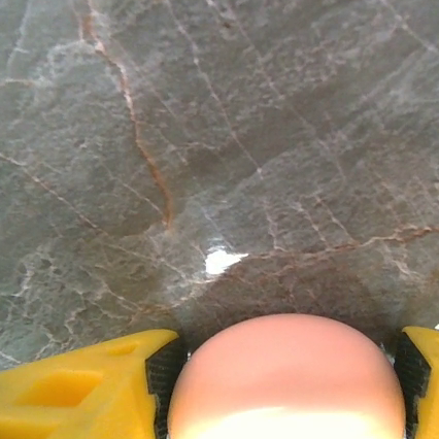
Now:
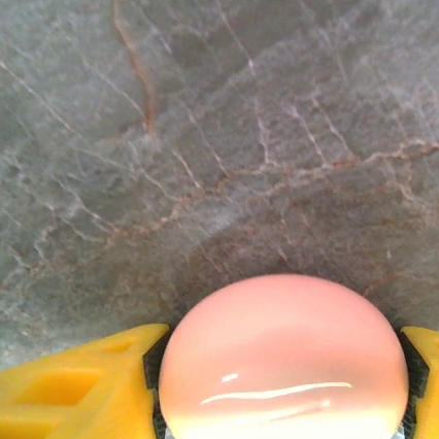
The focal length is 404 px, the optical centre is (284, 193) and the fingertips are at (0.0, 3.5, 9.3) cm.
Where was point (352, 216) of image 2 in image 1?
[354, 289]
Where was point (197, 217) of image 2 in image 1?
[213, 296]
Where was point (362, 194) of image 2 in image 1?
[362, 270]
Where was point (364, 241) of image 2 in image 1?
[365, 308]
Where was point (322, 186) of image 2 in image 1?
[326, 265]
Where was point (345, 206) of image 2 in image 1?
[347, 281]
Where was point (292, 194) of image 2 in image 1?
[299, 273]
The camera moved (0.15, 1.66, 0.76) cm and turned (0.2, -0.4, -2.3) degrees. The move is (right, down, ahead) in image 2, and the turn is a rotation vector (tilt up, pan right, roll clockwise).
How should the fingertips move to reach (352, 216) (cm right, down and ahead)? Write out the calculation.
In image 1: (354, 289)
Lens distortion: small
Corrected for the turn = (354, 289) rotated by (-0.2, 0.4, 2.3) degrees = (353, 293)
Disparity in y = 293 - 216 = 77 px
Pixels from centre = 293 - 193 = 100 px
Depth = (focal length * move down - pixels from centre * move ahead) / disparity = (404 * 1.66 - 100 * 0.76) / 77 = (670.64 - 76) / 77 = 594.64 / 77 = 7.7 cm
Right of the camera = (x - centre x) * depth / focal length = (352 - 284) * 7.7 / 404 = 1.3 cm
Down from the camera = (y - centre y) * depth / focal length = (216 - 193) * 7.7 / 404 = 0.4 cm
Offset = (right, down, depth) - fingertips = (1.3, 0.4, 7.7) - (0.0, 3.5, 9.3) = (1.3, -3.1, -1.6) cm
If I closed now, would that point be between the fingertips? no
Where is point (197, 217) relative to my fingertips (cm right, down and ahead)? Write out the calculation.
In image 1: (213, 296)
Lens distortion: small
Corrected for the turn = (213, 296) rotated by (-0.2, 0.4, 2.3) degrees = (212, 294)
Disparity in y = 294 - 217 = 77 px
Pixels from centre = 294 - 193 = 101 px
Depth = (focal length * move down - pixels from centre * move ahead) / disparity = (404 * 1.66 - 101 * 0.76) / 77 = (670.64 - 76.76) / 77 = 593.88 / 77 = 7.7 cm
Right of the camera = (x - centre x) * depth / focal length = (197 - 284) * 7.7 / 404 = -1.7 cm
Down from the camera = (y - centre y) * depth / focal length = (217 - 193) * 7.7 / 404 = 0.5 cm
Offset = (right, down, depth) - fingertips = (-1.7, 0.5, 7.7) - (0.0, 3.5, 9.3) = (-1.7, -3.0, -1.6) cm
If I closed now, would that point be between the fingertips? no
